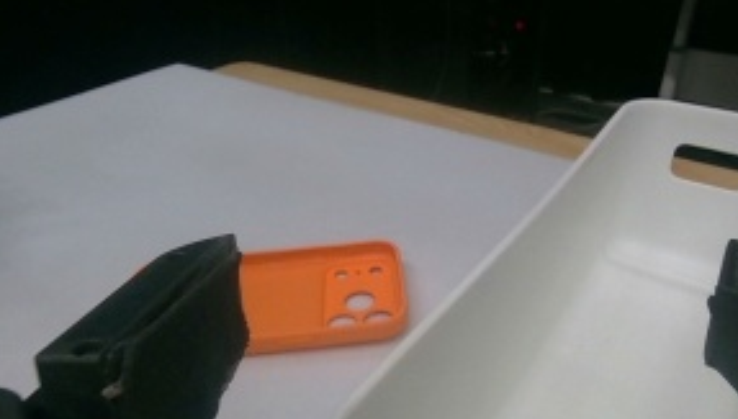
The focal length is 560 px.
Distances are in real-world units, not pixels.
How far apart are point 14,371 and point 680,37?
1.682 m

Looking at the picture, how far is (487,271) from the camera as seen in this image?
180 millimetres

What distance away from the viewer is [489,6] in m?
1.912

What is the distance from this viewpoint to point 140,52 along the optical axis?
1374 millimetres

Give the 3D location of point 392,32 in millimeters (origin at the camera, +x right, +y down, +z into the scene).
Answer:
(70, -506, 1621)

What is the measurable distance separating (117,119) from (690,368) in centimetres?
52.7

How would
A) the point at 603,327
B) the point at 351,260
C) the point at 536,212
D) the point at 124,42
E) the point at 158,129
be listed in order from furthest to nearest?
the point at 124,42, the point at 158,129, the point at 351,260, the point at 603,327, the point at 536,212

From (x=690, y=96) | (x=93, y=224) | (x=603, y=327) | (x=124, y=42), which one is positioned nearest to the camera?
(x=603, y=327)

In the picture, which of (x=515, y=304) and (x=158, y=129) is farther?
(x=158, y=129)

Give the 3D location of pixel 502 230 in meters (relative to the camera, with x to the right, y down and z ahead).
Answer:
(0.089, 0.014, 0.365)

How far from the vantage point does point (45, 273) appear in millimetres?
352

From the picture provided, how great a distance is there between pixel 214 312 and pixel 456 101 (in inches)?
66.57

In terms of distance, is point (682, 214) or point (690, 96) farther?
point (690, 96)

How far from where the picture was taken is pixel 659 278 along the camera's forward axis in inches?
12.07

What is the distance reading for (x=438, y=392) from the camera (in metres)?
0.174

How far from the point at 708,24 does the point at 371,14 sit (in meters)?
0.981

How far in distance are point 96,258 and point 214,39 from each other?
1.287m

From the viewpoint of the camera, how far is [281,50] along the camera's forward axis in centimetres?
167.4

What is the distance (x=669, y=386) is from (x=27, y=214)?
0.424 meters

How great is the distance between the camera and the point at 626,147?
0.978ft

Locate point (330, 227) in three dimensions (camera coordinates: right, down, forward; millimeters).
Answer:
(-25, 12, 378)

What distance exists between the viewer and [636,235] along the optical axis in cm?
32.4

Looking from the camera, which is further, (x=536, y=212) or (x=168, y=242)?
(x=168, y=242)
